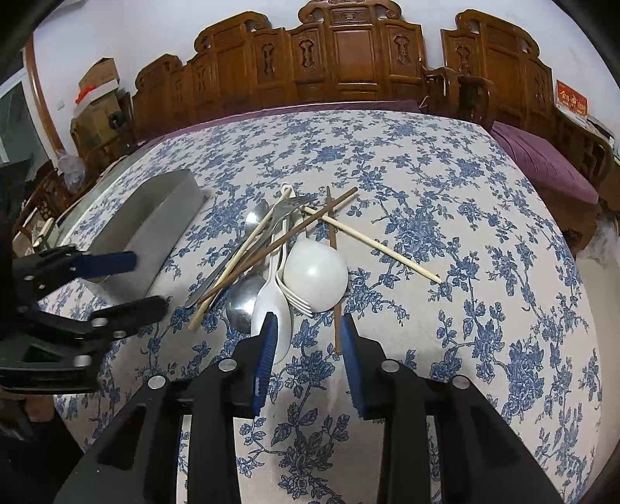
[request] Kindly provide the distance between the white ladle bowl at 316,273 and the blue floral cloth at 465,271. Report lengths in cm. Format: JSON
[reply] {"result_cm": 13.9}
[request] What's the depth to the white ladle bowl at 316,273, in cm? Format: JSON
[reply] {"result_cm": 18.8}
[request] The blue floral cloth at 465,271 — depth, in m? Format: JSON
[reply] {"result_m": 0.187}
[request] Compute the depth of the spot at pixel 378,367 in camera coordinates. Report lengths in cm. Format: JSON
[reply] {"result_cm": 7.8}
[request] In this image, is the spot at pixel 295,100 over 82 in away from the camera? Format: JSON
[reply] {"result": false}
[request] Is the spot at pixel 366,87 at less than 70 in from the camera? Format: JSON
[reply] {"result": true}
